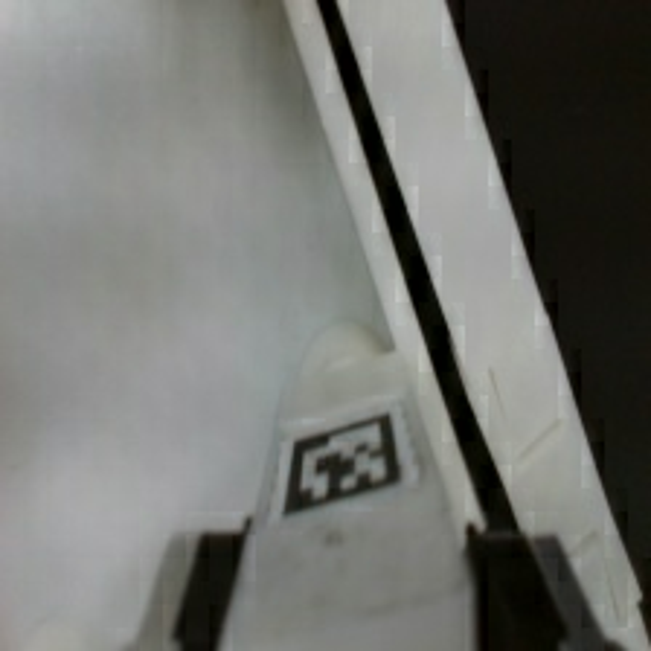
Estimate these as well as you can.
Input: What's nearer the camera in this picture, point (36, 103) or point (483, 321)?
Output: Point (483, 321).
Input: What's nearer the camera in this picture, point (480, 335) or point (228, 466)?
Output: Point (480, 335).
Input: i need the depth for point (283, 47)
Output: 13.0 cm.
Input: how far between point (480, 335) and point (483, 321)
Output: 0.2 cm.
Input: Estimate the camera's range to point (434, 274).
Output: 11.1 cm.
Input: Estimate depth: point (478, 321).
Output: 11.2 cm.
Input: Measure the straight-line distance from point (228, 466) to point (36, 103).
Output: 8.4 cm.
